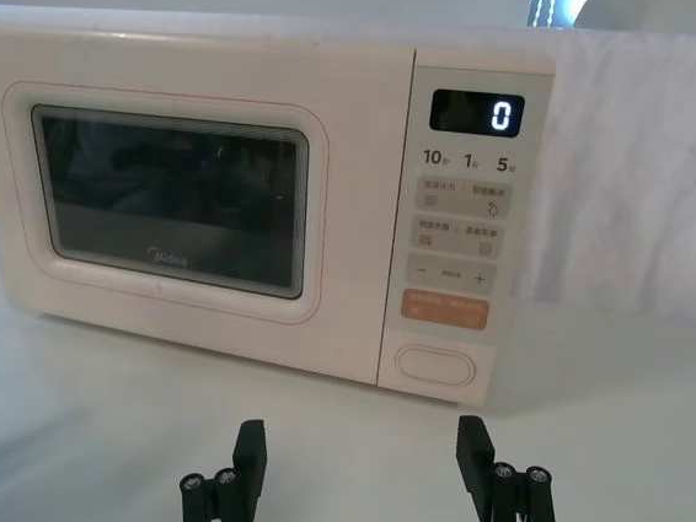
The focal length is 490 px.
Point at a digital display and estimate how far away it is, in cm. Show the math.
Location: (464, 112)
Opposite edges: (432, 109), (521, 117)
Apparent span = sqrt((521 - 432)^2 + (117 - 109)^2) = 89 px
Actual span ≈ 5.1 cm
Distance from the camera = focal length * actual span / apparent span = 490 * 5.1 / 89 = 28.1 cm
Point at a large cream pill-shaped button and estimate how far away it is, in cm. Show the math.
Location: (435, 366)
Opposite edges: (396, 359), (473, 372)
Apparent span = sqrt((473 - 396)^2 + (372 - 359)^2) = 78 px
Actual span ≈ 5.6 cm
Distance from the camera = focal length * actual span / apparent span = 490 * 5.6 / 78 = 35.2 cm
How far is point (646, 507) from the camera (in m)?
0.297
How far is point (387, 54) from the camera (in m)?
0.285
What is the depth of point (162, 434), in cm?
32.5
